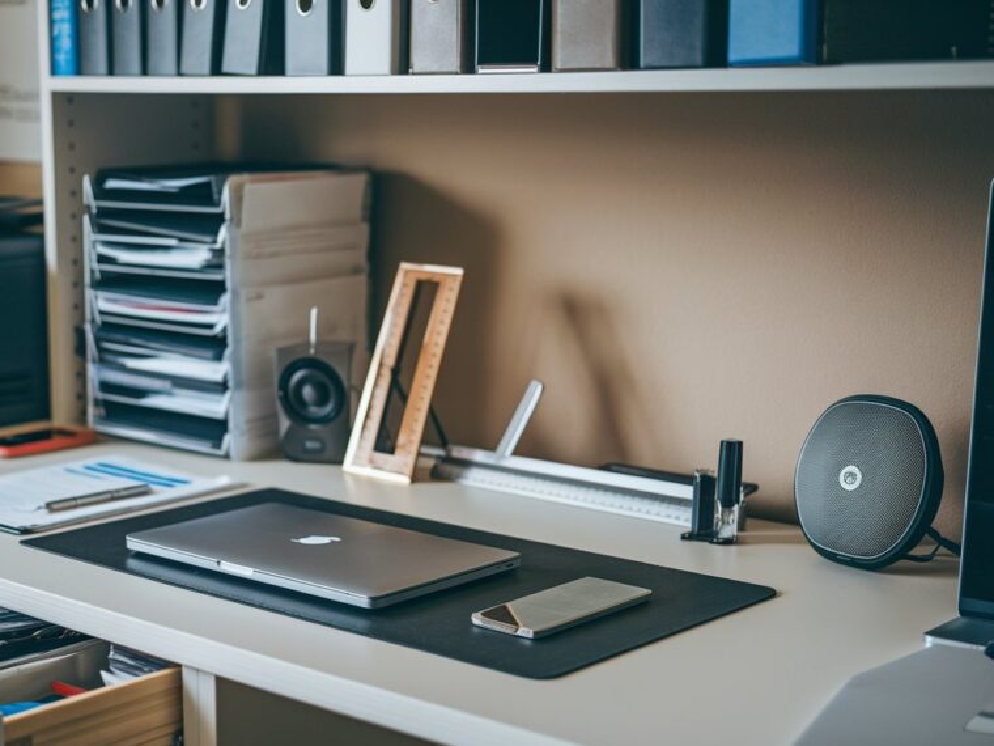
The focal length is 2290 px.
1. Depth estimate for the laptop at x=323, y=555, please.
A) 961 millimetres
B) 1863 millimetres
B
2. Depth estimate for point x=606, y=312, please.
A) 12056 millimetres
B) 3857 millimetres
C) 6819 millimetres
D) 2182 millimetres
D
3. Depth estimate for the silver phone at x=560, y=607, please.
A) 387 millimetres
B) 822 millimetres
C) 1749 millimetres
C
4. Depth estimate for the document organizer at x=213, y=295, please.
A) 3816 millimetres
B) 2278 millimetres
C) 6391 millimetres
B
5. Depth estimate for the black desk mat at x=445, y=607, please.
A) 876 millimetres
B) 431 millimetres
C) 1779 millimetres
C
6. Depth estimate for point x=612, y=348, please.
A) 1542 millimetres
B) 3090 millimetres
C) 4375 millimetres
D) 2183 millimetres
D
